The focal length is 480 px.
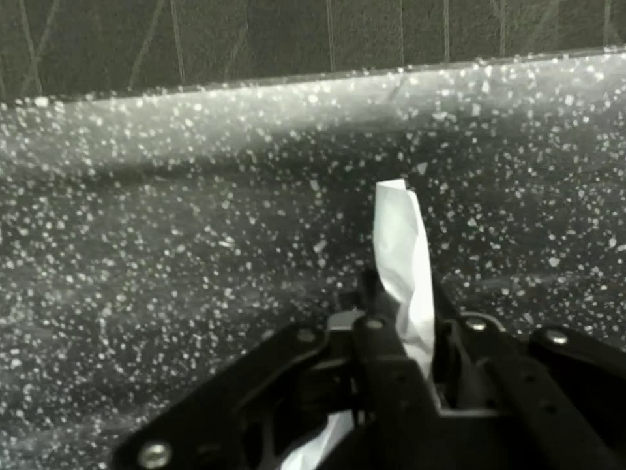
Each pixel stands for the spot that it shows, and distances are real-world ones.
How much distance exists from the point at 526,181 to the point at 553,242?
24mm

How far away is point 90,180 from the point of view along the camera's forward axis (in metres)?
0.167

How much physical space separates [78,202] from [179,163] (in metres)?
0.040

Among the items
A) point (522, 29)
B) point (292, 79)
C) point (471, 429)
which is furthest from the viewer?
point (522, 29)

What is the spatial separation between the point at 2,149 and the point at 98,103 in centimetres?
3.8

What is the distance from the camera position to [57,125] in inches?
6.40

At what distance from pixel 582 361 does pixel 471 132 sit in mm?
77

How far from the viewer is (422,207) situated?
163 millimetres

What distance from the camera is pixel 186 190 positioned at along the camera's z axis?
0.544 ft

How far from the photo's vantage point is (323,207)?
0.165 m

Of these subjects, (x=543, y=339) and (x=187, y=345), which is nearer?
(x=543, y=339)

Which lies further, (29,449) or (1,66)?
(1,66)

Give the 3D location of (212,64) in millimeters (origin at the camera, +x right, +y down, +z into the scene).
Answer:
(-208, -354, 994)

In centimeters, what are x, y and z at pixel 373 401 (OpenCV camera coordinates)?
(1.1, 3.1, 9.0)

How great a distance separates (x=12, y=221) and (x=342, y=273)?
119 mm

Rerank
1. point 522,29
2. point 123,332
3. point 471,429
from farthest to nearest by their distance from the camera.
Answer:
point 522,29
point 123,332
point 471,429

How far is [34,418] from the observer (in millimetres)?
190

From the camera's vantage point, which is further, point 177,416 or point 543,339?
point 543,339

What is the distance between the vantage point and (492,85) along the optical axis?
153mm

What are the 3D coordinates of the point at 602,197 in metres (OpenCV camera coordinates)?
(0.095, -0.012, 0.158)

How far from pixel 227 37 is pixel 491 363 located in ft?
3.266

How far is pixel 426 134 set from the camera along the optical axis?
0.515 ft

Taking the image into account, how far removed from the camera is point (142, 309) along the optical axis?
6.98 inches
